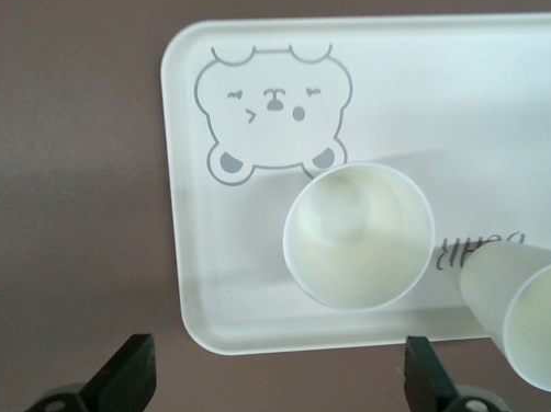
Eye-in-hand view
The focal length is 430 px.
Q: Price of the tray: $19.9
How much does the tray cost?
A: $19.9
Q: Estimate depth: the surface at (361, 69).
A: 27.5 centimeters
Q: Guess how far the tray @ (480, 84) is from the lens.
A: 27.5 centimeters
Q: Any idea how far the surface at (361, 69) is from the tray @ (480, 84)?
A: 8.2 centimeters
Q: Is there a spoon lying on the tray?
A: No, there is no spoon on the tray.
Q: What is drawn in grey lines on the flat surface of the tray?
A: A cartoon bear, upside down
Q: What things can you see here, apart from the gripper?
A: Two white cups, a white tray and a brown surface
